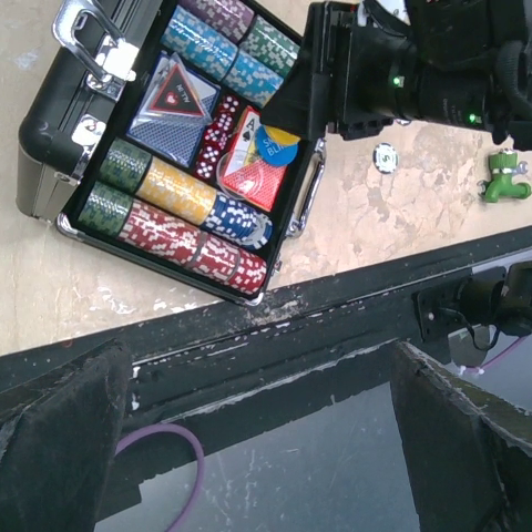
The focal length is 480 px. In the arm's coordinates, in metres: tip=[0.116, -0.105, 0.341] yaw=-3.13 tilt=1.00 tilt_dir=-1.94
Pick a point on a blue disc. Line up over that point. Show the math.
Blue disc: at (277, 154)
Where the gripper would land: (89, 311)
Offset right in the picture ≈ 0.177 m
Offset up in the picture ≈ 0.165 m
Picture right, in the arm's axes = (cos(yaw), sin(yaw)) = (cos(-3.13), sin(-3.13)) = (-1.000, -0.012)
Picture up, in the arm's axes = (-sin(yaw), cos(yaw)) = (0.012, -1.000)
Move = offset right * picture right + offset up * picture up = 0.177 * (-1.000, -0.012) + 0.165 * (0.012, -1.000) = (-0.175, -0.167) m
New position = tip + move = (0.116, -0.105) + (-0.175, -0.167) = (-0.059, -0.272) m
Length of the move = sqrt((-0.175)^2 + (-0.167)^2) = 0.242 m
Already lined up (within 0.02 m)? 0.242 >= 0.02, so no
